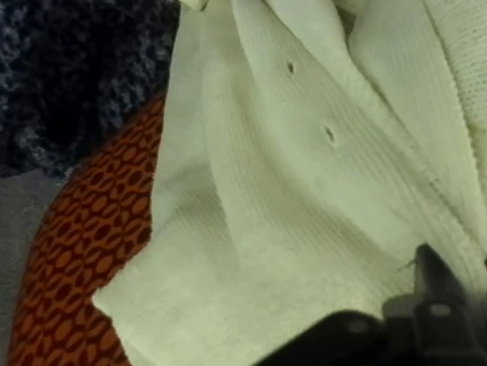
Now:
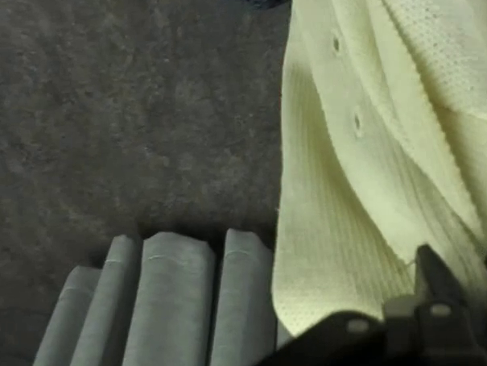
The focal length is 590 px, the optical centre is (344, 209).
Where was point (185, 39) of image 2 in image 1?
out of view
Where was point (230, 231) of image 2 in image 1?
out of view
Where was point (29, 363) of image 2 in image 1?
out of view
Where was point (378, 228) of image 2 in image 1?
moved
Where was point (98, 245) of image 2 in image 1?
out of view
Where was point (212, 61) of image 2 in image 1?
out of view
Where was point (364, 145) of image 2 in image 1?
moved
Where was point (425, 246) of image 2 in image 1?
moved
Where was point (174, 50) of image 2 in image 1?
out of view
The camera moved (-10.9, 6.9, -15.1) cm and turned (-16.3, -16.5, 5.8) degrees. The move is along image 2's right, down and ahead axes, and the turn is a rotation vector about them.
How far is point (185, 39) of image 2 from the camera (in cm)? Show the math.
Match in image 1: out of view, so can't triangulate
Depth ≈ 142.7 cm
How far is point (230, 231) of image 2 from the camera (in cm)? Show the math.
Match in image 1: out of view, so can't triangulate
Depth ≈ 183.4 cm
